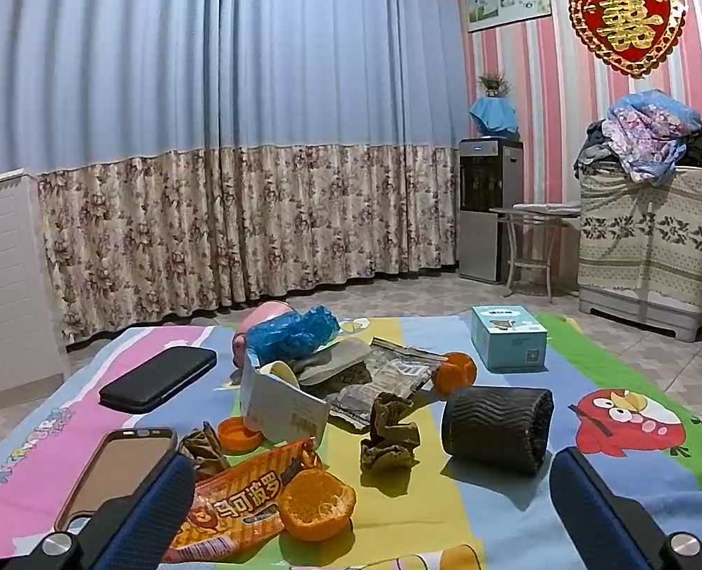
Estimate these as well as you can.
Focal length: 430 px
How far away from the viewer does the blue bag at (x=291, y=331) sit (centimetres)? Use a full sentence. The blue bag at (x=291, y=331) appears at a camera distance of 42.8 centimetres.
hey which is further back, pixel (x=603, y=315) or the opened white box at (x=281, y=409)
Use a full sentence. Of the two, pixel (x=603, y=315) and the opened white box at (x=281, y=409), the farther is pixel (x=603, y=315).
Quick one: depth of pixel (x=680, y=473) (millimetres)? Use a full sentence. From the viewpoint of this photo, pixel (x=680, y=473) is 244 millimetres away.
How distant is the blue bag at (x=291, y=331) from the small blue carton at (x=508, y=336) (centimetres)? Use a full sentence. The estimated distance from the blue bag at (x=291, y=331) to the small blue carton at (x=508, y=336) is 24.0 centimetres.
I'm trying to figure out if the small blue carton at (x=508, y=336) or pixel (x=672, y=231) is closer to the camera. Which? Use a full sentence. Of pixel (x=672, y=231) and the small blue carton at (x=508, y=336), the one nearer the lens is the small blue carton at (x=508, y=336).
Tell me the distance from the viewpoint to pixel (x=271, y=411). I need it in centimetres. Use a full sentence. From the lens, pixel (x=271, y=411) is about 35.0 centimetres away.
